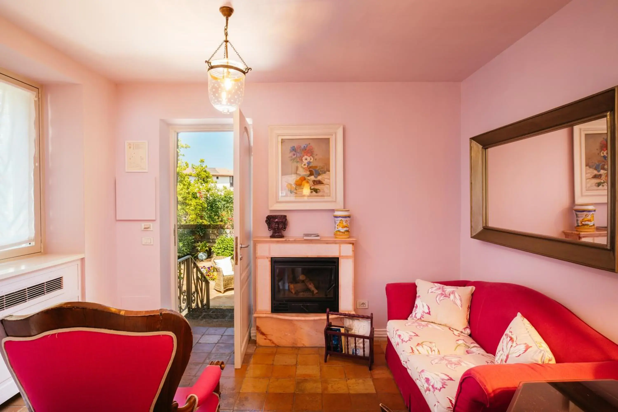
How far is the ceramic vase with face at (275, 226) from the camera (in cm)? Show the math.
Endpoints: (276, 214), (276, 238)
Real size ≈ 25.0 cm
Apparent size = 238 - 214 = 24 px
Focal length ≈ 280 px
Depth = focal length · real size / apparent size = 280 · 25.0 / 24 = 291.7 cm
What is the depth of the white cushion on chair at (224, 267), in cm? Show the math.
Endpoints: (223, 257), (227, 275)
Real size ≈ 25.2 cm
Apparent size = √((227 - 223)² + (275 - 257)²) = 18 px
Depth = focal length · real size / apparent size = 280 · 25.2 / 18 = 392.0 cm
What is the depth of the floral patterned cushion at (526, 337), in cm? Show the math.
Endpoints: (494, 359), (555, 359)
Real size ≈ 34.3 cm
Apparent size = 555 - 494 = 61 px
Depth = focal length · real size / apparent size = 280 · 34.3 / 61 = 157.4 cm
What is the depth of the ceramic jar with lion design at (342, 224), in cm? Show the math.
Endpoints: (341, 209), (341, 238)
Real size ≈ 30.7 cm
Apparent size = 238 - 209 = 29 px
Depth = focal length · real size / apparent size = 280 · 30.7 / 29 = 296.4 cm
